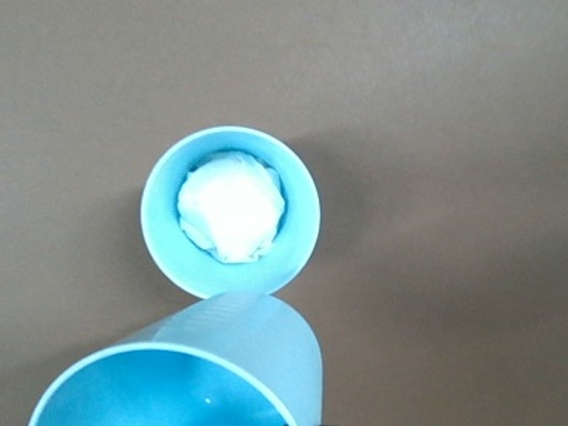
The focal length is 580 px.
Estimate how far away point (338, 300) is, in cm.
34.9
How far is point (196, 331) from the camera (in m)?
0.146
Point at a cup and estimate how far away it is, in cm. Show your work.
Pixel: (180, 257)
Opposite edges: (140, 217), (319, 204)
Size in the image = √((319 − 140)² + (217 − 204)²) = 179 px
True size ≈ 7.6 cm
Depth = focal length × true size / size in the image = 580 × 7.6 / 179 = 24.6 cm
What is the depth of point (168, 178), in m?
0.236
